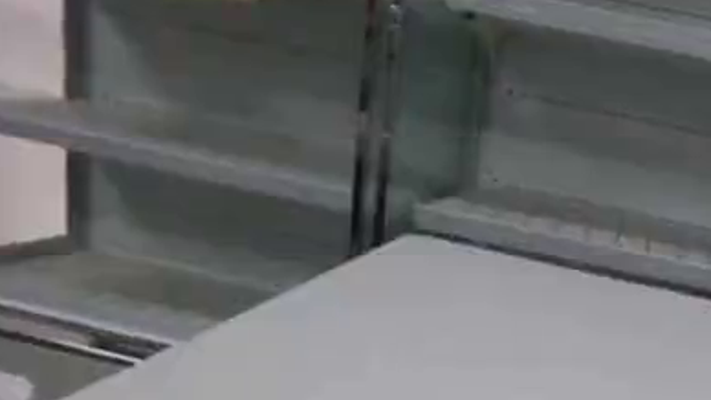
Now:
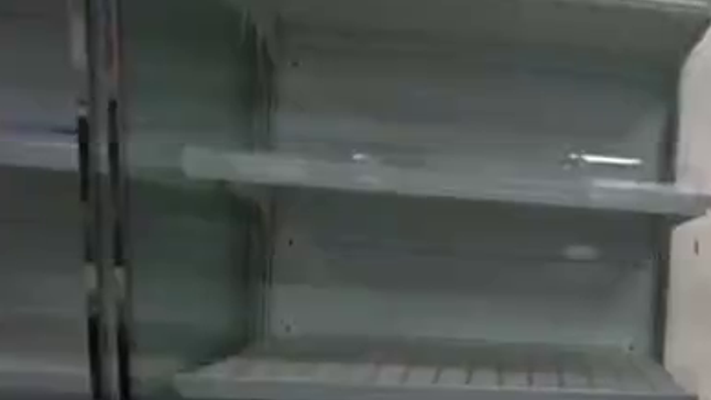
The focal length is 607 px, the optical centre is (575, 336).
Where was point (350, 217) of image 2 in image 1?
[573, 72]
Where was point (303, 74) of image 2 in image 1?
out of view
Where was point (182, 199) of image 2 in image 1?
[436, 28]
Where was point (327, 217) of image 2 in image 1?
[550, 69]
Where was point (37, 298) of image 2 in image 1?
[284, 117]
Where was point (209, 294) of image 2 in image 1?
[441, 132]
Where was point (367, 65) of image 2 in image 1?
out of view
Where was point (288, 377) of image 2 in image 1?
[511, 223]
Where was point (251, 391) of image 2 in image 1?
[477, 231]
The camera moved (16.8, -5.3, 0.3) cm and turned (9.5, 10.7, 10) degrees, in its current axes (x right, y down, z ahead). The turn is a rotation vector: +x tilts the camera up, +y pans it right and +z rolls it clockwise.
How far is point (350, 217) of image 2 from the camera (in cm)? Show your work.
Same point in image 1: (573, 72)
Lens distortion: small
Without the rotation = (573, 72) rotated by (-9.5, -10.7, -10) degrees = (426, 193)
Shift in x = 426 - 350 = 76 px
Pixels from centre = 426 - 575 = -149 px
Depth = (focal length * move right - pixels from centre * move ahead) / shift = (607 * 16.8 - (-149) * 0.3) / 76 = (10197.6 - (-44.7)) / 76 = 10242.3 / 76 = 134.8 cm
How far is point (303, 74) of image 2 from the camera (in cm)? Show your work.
Same point in image 1: out of view, so can't triangulate
Estimated depth: about 131.1 cm
